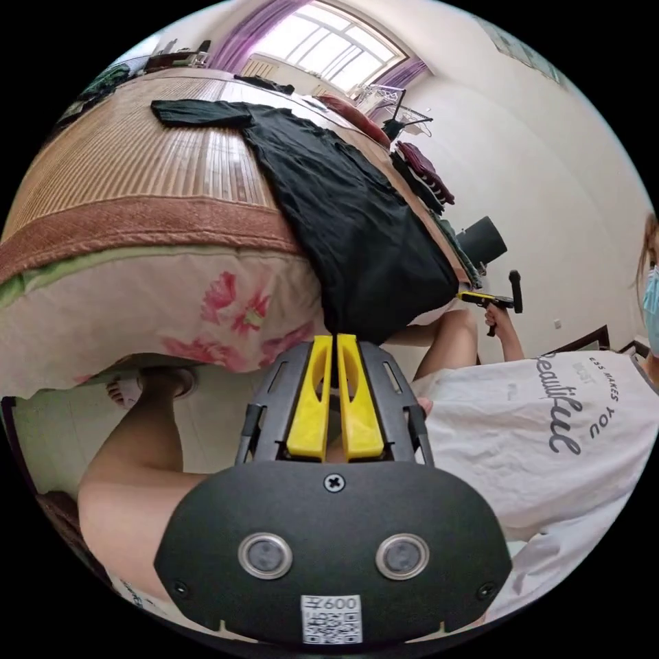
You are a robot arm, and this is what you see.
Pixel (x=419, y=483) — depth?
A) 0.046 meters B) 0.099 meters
A
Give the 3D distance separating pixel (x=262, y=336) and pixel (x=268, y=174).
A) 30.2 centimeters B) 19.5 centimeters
A
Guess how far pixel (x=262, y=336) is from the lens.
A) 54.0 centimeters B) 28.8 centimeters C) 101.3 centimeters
B
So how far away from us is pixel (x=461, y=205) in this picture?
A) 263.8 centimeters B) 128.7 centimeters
A
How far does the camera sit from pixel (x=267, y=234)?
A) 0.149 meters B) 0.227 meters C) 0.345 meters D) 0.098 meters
B
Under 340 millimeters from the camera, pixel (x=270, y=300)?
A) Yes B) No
A
